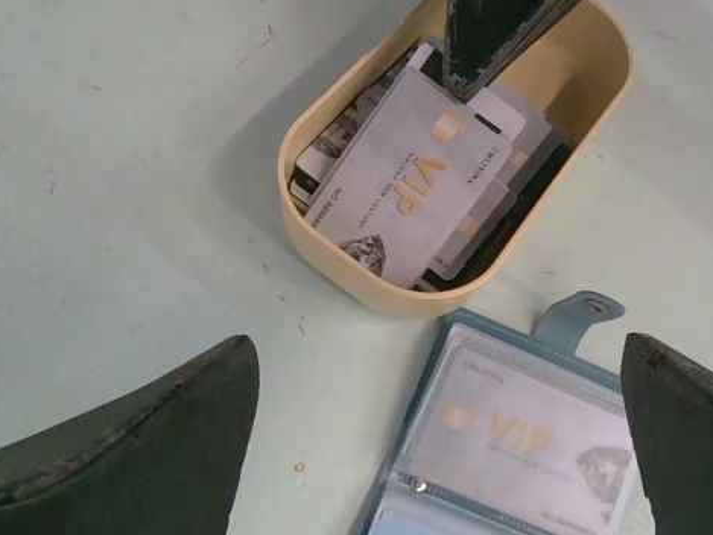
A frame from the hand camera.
The beige tray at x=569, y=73 or the credit card at x=520, y=443: which one is nearer the fingertips?
(A) the credit card
(B) the beige tray
A
How far is the card holder at x=507, y=479 beyond where the jaws currently end, along the gripper axis?
(A) 5.7in
(B) 1.6in
(C) 0.8in
(D) 3.0in
C
To center the gripper on the card holder at x=507, y=479, go left or right?
(A) right
(B) left
A
